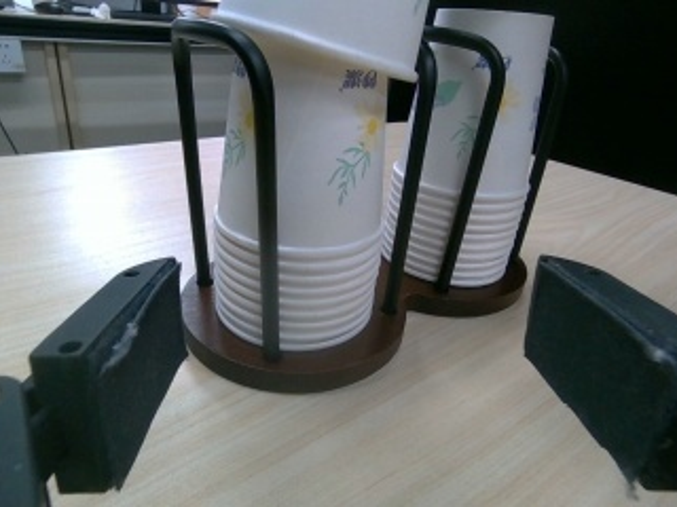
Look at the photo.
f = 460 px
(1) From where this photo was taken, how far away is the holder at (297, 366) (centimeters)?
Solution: around 17.8 cm
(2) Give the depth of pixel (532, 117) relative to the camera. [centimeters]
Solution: around 22.0 cm
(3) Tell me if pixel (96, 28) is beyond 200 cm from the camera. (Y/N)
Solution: N
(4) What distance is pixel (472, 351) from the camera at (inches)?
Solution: around 8.6 in
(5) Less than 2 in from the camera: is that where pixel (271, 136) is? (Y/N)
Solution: N
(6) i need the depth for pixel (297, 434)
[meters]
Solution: around 0.164 m
